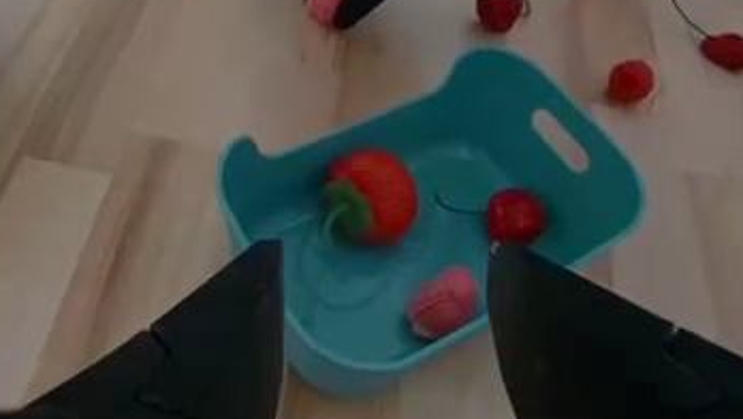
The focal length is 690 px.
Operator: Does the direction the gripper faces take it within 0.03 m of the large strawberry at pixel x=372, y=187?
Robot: Nope.
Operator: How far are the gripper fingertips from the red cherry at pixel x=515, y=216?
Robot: Around 0.204 m, I'd say.
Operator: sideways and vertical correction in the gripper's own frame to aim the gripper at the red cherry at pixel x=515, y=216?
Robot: You'd move 0.073 m right and 0.070 m down.
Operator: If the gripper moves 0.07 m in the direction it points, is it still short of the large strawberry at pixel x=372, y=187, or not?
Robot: Yep.
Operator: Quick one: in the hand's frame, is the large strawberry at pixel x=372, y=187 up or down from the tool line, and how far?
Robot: The gripper should go 0.051 m down.
